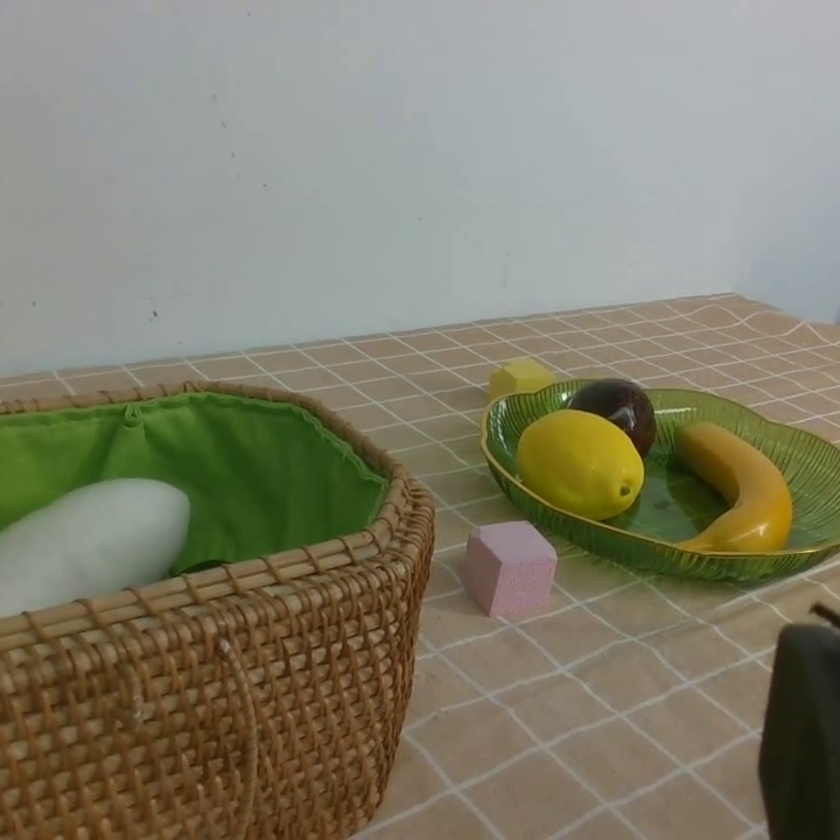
The lemon measures 7.8cm across.
